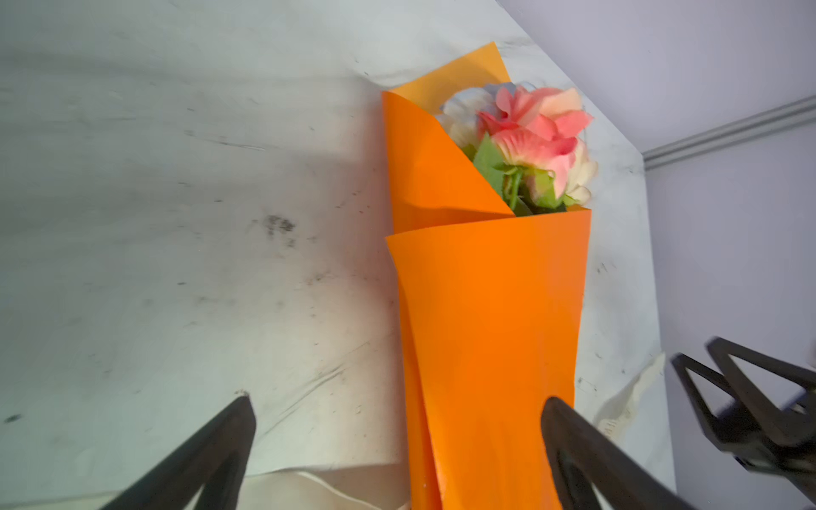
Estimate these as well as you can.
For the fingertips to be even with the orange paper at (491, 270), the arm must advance 105 millimetres.
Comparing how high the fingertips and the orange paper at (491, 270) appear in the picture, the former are lower.
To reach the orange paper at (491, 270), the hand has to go right.
